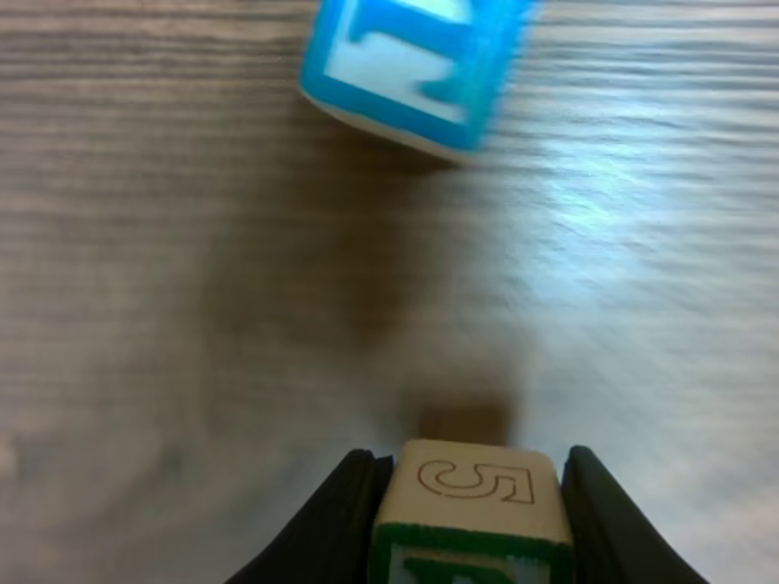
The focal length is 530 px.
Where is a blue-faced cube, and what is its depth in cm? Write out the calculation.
Location: (408, 59)
Edge pixels: (316, 26), (504, 82)
Size in pixels = √((504 - 316)² + (82 - 26)²) = 196 px
Physical size ≈ 3.1 cm
Depth = focal length × physical size / size in pixels = 530 × 3.1 / 196 = 8.4 cm
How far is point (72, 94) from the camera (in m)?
0.114
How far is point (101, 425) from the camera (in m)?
0.127
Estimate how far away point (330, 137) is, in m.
0.115
